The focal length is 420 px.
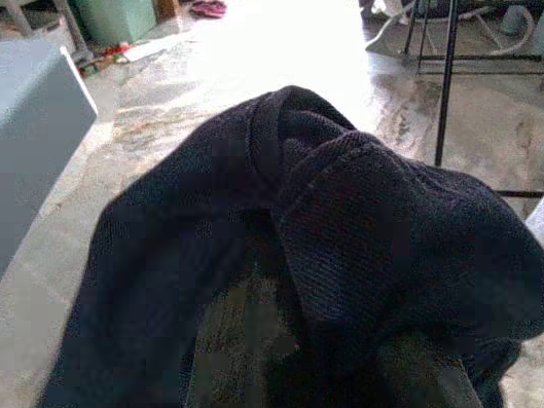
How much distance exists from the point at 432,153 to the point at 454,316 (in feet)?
4.25

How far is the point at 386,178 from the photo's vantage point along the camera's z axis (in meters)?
0.06

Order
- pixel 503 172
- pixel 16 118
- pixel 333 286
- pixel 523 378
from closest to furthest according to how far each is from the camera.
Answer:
pixel 333 286 < pixel 16 118 < pixel 523 378 < pixel 503 172

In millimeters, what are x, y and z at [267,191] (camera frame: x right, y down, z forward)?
(-1, -2, 78)

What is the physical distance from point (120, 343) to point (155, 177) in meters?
0.04

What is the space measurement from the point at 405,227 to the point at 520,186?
1259 millimetres

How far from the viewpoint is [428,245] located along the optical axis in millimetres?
62

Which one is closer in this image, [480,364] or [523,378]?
[480,364]

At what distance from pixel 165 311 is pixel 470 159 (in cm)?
128.7

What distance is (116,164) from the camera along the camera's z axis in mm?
1324

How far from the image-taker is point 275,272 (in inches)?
2.60

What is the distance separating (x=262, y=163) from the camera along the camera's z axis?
0.253ft

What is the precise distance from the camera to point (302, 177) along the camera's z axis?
2.52 inches

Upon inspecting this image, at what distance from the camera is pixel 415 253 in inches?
2.39

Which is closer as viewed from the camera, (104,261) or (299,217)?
(299,217)

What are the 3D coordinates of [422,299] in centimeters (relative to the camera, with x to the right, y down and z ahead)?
(2.2, 1.4, 6.1)

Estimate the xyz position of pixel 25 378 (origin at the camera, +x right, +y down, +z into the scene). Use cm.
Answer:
(-49.9, 35.3, 86.7)

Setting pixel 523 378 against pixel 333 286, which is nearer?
pixel 333 286

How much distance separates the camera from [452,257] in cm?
6.4

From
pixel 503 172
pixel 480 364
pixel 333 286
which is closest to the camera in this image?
pixel 333 286

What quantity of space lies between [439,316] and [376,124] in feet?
4.60

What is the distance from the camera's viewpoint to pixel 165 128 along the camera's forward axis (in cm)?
144.9

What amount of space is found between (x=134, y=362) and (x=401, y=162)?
81mm
